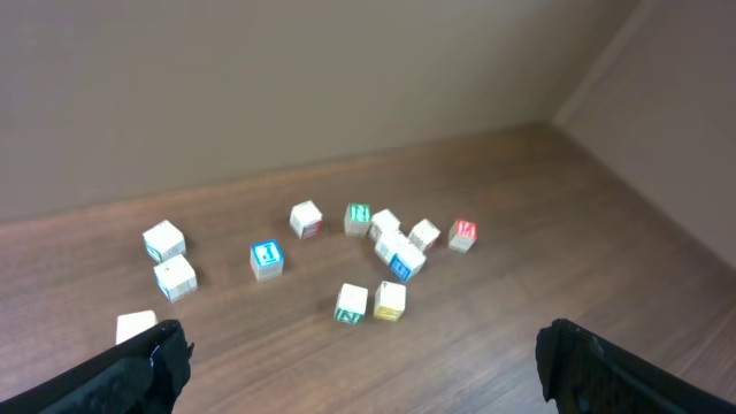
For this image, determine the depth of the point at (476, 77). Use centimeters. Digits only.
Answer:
65
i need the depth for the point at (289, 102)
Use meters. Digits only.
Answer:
0.48
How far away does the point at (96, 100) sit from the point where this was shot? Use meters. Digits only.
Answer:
0.36
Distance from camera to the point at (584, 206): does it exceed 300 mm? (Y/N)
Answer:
Y
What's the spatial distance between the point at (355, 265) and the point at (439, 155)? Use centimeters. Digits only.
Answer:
32
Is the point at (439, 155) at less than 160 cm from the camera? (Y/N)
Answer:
Y
